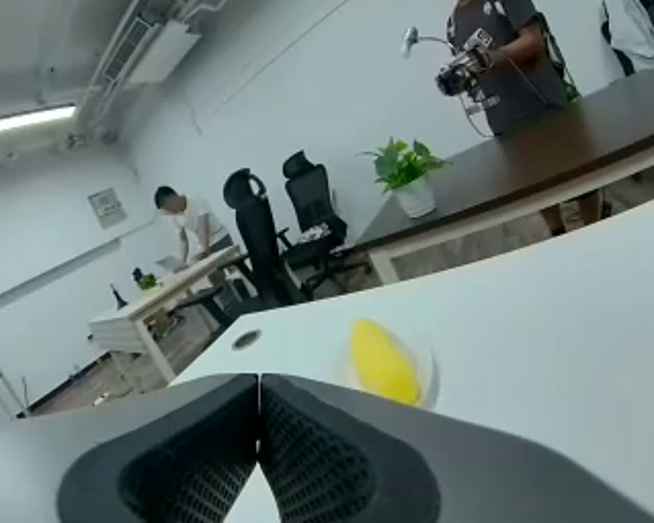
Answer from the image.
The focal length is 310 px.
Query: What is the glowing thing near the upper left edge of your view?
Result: It is a ceiling light.
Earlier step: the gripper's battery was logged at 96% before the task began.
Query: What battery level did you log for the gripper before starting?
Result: 96%
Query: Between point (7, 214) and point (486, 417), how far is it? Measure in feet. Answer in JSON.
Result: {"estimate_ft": 16.8}
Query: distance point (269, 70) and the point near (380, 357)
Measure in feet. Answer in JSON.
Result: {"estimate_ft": 10.8}
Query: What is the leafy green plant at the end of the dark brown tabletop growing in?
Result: The plant is in a white pot that sits on the brown tabletop.
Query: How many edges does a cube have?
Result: A cube has twelve edges.
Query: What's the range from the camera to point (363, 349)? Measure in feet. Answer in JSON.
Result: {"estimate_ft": 1.2}
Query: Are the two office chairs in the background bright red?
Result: No, they're black.
